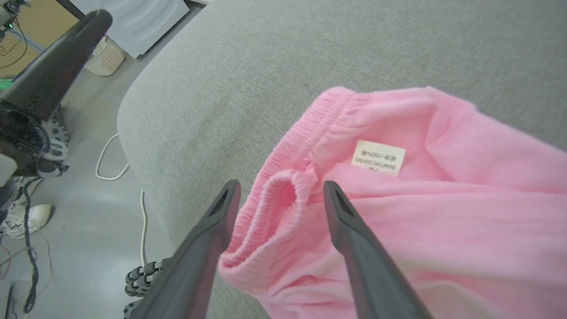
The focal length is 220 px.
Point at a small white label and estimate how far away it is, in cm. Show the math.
Location: (377, 156)
Endpoints: (375, 170), (381, 143)
Span in pixels = sqrt((381 - 375)^2 + (170 - 143)^2) = 28 px
Physical span ≈ 1.5 cm
Depth = focal length * physical span / span in pixels = 220 * 1.5 / 28 = 11.8 cm
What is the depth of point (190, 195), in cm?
21.3
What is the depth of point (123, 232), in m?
0.807
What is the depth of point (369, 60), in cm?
18.5
